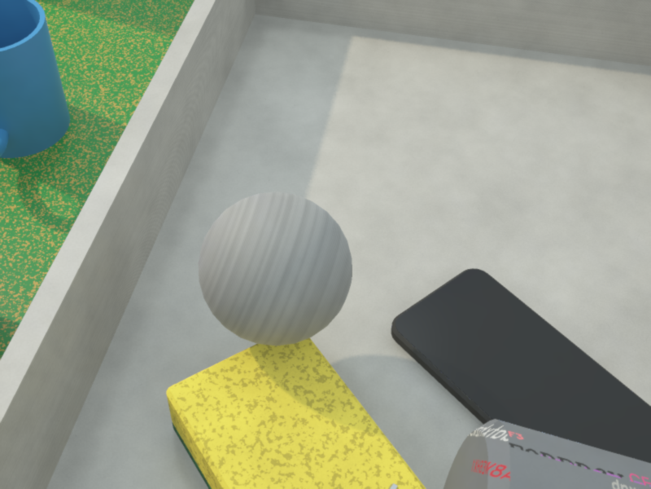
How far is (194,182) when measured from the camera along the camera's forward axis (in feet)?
1.755

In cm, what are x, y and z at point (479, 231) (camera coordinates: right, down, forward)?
(9.4, -0.8, 51.4)

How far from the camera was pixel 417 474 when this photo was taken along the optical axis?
404 millimetres

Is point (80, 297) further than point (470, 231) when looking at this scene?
No

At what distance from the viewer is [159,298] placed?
471 millimetres

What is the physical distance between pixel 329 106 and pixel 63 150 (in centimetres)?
18.3

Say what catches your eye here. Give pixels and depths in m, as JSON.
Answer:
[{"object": "ball", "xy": [275, 268], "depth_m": 0.363}]

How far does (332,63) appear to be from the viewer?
0.626m

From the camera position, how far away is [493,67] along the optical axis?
629 millimetres

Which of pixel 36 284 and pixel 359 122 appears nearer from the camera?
pixel 36 284

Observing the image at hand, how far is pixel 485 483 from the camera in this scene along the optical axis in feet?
0.986

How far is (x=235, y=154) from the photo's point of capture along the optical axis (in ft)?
1.819

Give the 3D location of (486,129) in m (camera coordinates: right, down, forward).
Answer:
(0.111, -0.079, 0.580)

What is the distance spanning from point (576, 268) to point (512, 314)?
0.206 ft

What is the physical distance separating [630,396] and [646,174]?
18.5cm

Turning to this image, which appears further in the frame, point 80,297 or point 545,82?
point 545,82

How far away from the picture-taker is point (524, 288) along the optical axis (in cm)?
48.5
